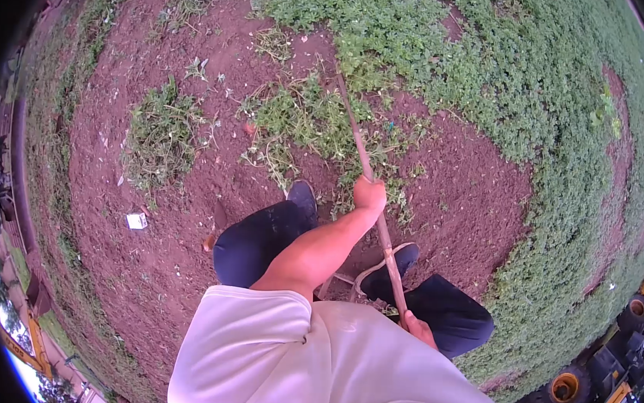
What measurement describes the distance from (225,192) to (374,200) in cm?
55.1

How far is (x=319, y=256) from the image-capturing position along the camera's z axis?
364 mm

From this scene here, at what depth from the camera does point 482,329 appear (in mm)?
427

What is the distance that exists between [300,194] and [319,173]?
89 millimetres

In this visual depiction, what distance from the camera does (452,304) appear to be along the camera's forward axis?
534mm

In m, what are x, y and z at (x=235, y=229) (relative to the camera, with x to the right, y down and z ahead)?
(-0.164, 0.052, 0.422)

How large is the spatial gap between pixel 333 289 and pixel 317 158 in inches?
20.53

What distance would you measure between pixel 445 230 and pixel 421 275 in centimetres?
21.5

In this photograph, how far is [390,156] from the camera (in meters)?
0.716

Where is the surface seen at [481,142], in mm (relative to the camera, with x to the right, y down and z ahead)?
(591, -225, 710)

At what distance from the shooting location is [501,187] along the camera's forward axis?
768 mm

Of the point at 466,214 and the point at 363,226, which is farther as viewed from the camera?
the point at 466,214

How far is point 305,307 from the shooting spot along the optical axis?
0.255 m

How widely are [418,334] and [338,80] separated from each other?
2.235 ft

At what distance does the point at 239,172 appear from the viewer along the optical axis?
0.777 meters

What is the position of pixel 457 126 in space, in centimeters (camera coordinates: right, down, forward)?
(47.2, -26.6, 69.5)

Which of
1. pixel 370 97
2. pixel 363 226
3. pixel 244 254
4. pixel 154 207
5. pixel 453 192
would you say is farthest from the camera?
pixel 154 207

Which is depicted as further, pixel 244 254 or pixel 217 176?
pixel 217 176

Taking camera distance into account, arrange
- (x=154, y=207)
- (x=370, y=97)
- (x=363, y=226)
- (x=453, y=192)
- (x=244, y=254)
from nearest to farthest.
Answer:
(x=244, y=254)
(x=363, y=226)
(x=370, y=97)
(x=453, y=192)
(x=154, y=207)

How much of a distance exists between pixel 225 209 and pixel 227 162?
185mm

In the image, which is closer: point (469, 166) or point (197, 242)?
point (469, 166)

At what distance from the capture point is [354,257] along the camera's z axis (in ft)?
2.839

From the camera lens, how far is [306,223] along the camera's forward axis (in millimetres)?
734
